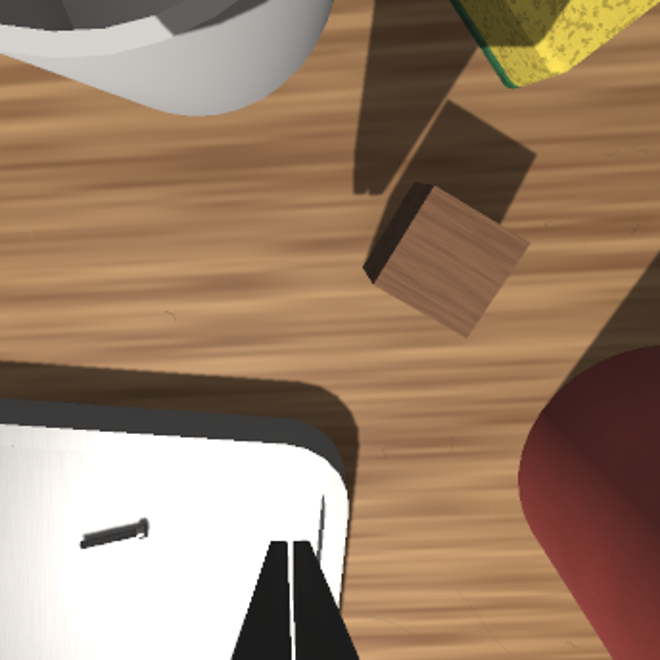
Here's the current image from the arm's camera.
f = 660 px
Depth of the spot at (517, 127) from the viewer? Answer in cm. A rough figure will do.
20 centimeters or so.
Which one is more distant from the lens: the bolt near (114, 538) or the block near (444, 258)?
That's the bolt.
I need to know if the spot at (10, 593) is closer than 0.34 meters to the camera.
yes
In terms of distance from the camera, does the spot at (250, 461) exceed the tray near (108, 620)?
no
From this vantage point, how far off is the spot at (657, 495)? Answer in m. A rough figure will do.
About 0.15 meters from the camera.
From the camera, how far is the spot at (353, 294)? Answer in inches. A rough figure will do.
Estimated at 8 inches.
